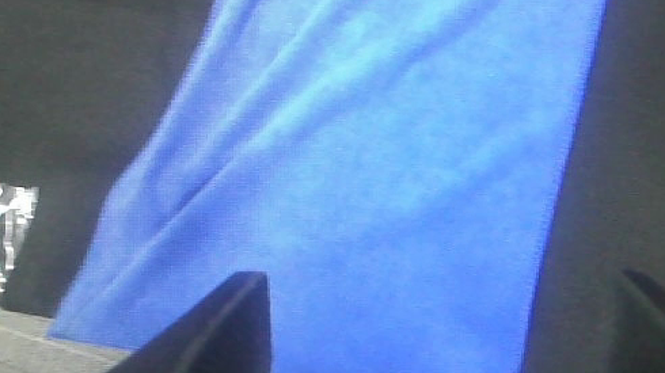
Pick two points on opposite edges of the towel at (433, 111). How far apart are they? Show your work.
True span ~ 29.5 cm
Endpoints: (193, 55), (569, 144)
Span in the image = sqrt((569 - 193)**2 + (144 - 55)**2) = 386 px
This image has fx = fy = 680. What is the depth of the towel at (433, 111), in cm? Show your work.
Distance = focal length * true span / span in the image = 680 * 29.5 / 386 = 52.0 cm
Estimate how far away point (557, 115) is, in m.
0.46
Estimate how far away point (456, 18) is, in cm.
49.6
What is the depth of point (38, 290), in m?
0.50
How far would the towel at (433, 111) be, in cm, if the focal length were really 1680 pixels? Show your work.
Distance = focal length * true span / span in the image = 1680 * 29.5 / 386 = 128.4 cm
